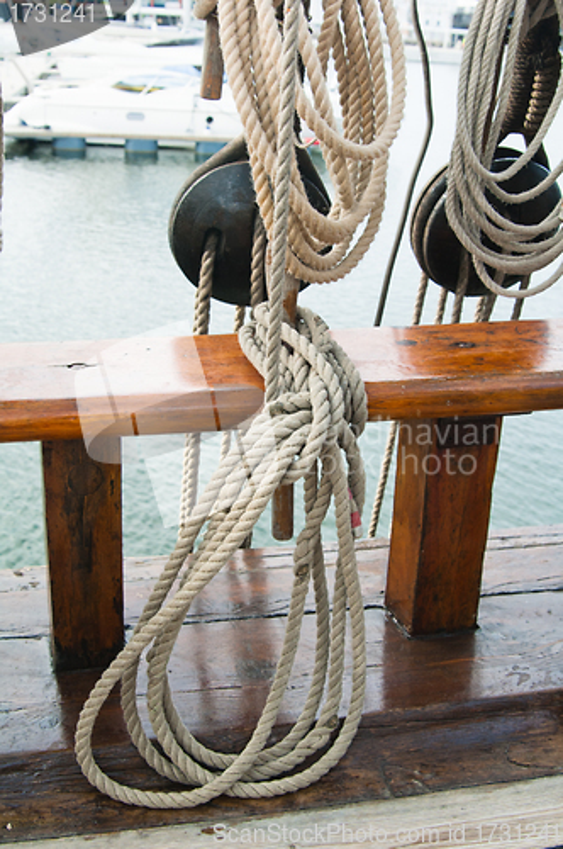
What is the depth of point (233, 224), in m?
1.227
